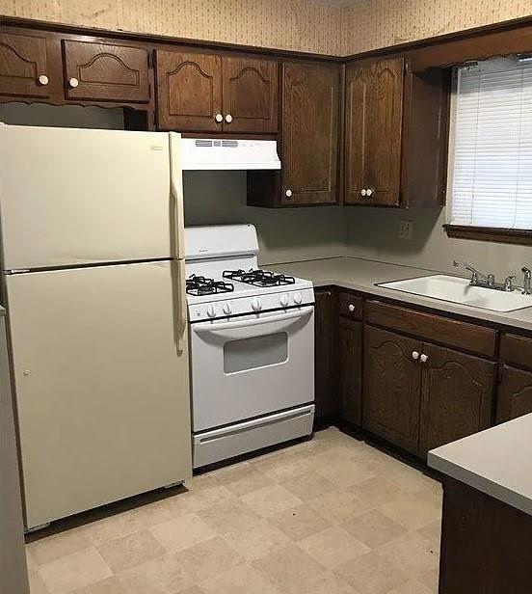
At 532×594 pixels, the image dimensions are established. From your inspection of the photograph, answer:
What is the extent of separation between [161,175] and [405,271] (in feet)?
5.45

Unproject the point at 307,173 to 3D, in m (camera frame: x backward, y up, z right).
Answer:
(-3.58, 0.70, 0.24)

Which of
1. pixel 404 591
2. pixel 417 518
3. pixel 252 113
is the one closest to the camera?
pixel 404 591

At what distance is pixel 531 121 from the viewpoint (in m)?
3.11

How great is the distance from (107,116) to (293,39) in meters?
1.17

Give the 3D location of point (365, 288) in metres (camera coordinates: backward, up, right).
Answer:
(-3.28, 0.04, 0.52)

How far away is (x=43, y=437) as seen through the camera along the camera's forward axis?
2576 mm

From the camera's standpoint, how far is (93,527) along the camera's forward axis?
8.88 feet

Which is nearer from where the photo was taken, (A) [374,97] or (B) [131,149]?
(B) [131,149]

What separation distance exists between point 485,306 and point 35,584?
7.87 ft

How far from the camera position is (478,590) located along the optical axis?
1.29 metres

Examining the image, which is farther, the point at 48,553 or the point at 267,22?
the point at 267,22

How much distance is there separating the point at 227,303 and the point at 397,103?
1.41 meters

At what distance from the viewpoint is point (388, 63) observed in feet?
11.1

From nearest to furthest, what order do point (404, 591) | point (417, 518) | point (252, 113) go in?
1. point (404, 591)
2. point (417, 518)
3. point (252, 113)

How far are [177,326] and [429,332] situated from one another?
118 centimetres

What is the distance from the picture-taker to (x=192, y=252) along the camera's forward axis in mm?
3422

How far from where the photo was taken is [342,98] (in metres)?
3.65

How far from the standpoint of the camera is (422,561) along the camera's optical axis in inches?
96.1

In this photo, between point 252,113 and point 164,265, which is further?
point 252,113

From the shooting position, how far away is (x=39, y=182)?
7.88 ft

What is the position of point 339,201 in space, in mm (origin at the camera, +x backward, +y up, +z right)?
(-3740, 569, 437)

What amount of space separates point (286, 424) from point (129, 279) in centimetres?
122
